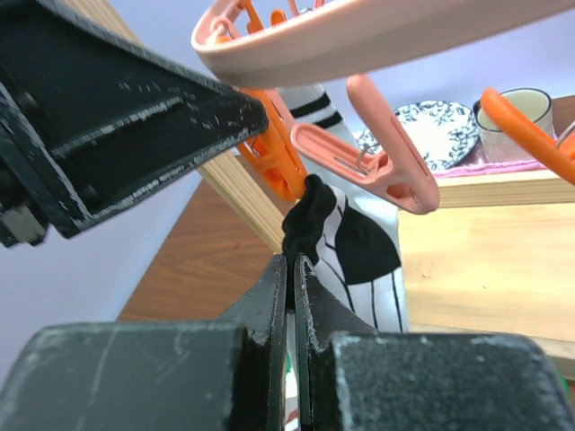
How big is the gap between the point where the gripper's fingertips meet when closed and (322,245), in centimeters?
2.3

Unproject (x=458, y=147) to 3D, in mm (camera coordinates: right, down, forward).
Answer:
(269, -121, 577)

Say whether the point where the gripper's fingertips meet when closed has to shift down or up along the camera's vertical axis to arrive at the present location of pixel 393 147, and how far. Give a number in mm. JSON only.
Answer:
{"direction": "up", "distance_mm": 44}

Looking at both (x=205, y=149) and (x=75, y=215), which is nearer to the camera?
(x=75, y=215)

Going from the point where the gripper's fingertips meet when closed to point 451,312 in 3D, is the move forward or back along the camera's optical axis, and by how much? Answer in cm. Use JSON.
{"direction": "forward", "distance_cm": 27.4}

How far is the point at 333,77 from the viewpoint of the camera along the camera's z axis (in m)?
0.092

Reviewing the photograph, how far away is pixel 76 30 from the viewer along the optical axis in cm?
10.3

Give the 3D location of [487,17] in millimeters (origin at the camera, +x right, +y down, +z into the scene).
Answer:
(38, -40, 68)

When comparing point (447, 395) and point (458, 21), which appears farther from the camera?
point (458, 21)

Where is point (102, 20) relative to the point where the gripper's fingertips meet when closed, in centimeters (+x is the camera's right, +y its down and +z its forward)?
(-16.4, -19.2, 15.2)

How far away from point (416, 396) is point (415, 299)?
1.500 ft

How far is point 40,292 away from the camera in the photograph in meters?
0.638

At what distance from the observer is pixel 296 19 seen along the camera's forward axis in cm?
8.4

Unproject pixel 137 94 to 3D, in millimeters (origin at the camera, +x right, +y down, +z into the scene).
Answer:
(-53, -42, 117)

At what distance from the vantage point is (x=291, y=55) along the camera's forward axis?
0.091 meters

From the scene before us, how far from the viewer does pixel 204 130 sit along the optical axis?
132 mm

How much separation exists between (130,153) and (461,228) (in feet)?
1.543

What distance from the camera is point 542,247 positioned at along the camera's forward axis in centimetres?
42.4

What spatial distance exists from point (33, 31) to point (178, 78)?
0.135 ft

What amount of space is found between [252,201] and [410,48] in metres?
0.395

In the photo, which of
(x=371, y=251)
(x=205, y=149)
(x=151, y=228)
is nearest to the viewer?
(x=205, y=149)

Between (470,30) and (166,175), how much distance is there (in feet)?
0.328

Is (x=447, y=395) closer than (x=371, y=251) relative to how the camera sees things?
Yes

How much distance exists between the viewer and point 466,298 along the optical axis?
425 millimetres

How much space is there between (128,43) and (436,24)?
9.2 centimetres

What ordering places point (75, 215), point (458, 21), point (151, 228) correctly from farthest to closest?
1. point (151, 228)
2. point (75, 215)
3. point (458, 21)

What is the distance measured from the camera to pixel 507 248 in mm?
443
